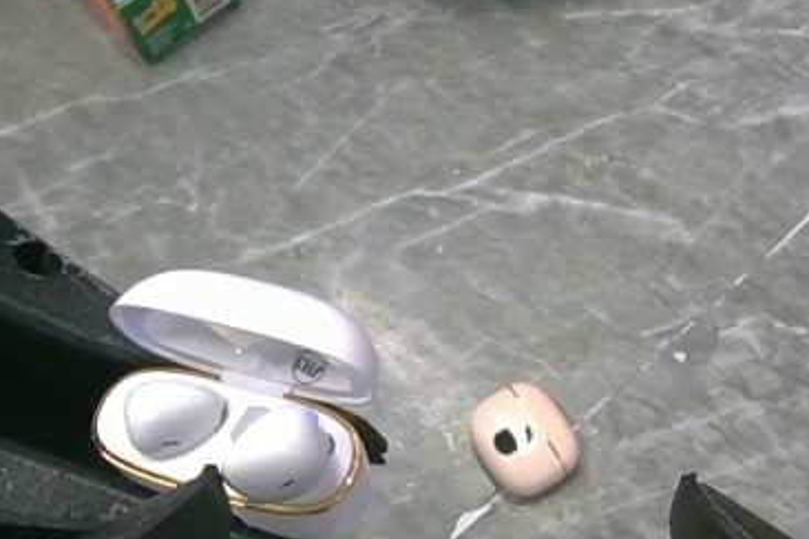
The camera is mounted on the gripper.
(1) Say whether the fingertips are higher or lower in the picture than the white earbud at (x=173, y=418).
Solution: Lower.
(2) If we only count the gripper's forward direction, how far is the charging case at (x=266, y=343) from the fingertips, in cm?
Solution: 2.9 centimetres.
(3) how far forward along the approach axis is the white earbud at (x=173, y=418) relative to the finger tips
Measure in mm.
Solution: 21 millimetres.
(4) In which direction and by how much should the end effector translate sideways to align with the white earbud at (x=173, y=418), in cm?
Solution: Left by 5.3 centimetres.
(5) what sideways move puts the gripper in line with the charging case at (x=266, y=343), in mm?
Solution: Left by 34 millimetres.
